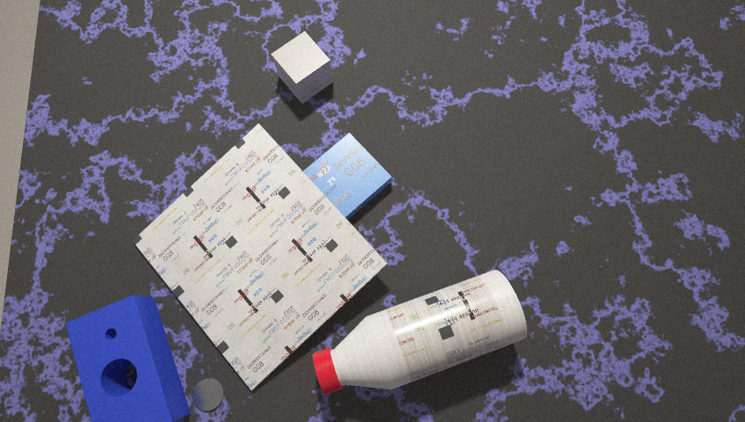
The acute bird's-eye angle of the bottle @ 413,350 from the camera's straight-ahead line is 69 degrees.
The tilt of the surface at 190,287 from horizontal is 10 degrees.
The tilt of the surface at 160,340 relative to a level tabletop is 90 degrees.
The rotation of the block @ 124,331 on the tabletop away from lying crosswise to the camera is 66 degrees.
